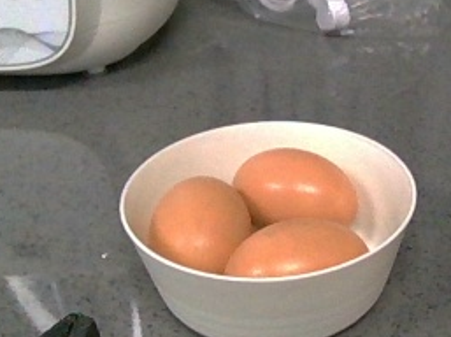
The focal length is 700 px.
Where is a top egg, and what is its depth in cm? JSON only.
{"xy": [285, 185], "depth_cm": 29.9}
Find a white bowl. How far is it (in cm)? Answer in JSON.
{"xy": [276, 313], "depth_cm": 24.8}
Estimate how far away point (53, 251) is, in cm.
32.9
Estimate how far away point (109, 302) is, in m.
0.30
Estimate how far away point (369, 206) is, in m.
0.31
